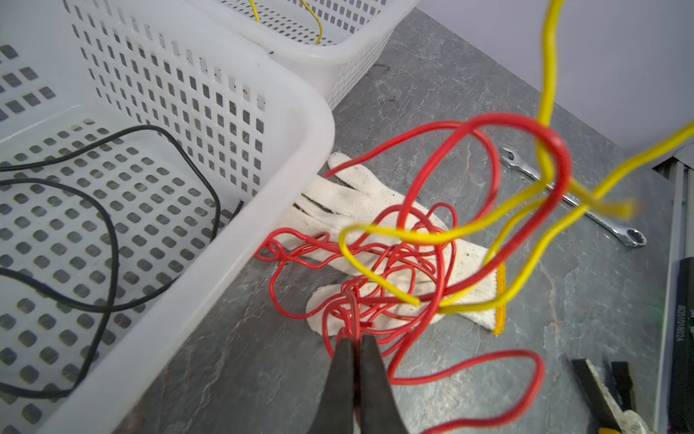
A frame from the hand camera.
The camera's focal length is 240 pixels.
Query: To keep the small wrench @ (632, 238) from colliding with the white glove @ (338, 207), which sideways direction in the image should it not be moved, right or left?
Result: left
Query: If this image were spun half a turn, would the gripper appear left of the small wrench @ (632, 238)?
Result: no
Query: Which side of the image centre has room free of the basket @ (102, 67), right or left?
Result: right
